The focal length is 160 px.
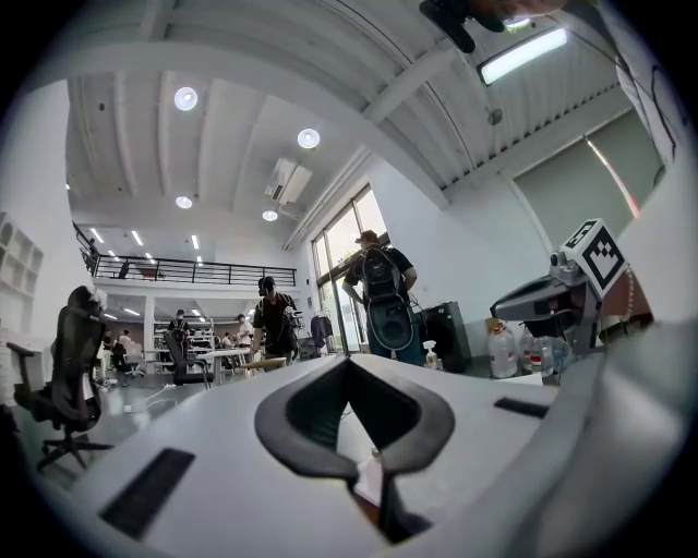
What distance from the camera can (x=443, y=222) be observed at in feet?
8.59

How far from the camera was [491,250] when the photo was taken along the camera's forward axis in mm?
2024

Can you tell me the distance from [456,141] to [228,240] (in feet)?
22.93

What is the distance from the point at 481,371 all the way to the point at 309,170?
596.0 centimetres

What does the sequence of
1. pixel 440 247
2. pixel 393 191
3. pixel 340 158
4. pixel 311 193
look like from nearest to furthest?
1. pixel 440 247
2. pixel 393 191
3. pixel 340 158
4. pixel 311 193

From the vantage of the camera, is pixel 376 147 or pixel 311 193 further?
pixel 311 193

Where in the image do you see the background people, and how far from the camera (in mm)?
(279, 316), 1797 mm

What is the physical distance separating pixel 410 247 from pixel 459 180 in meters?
1.56

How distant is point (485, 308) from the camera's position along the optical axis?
6.719ft

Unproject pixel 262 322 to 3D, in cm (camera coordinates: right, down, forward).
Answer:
(-99.8, 53.8, 176.2)

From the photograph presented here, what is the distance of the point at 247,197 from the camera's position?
5.12 metres

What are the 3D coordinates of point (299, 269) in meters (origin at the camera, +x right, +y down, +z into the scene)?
(-2.080, -0.282, 6.914)

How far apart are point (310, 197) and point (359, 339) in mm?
5260

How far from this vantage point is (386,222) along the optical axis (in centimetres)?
357.0

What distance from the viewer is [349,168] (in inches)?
164.39

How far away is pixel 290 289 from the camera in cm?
652.5

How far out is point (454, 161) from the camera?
6.195ft
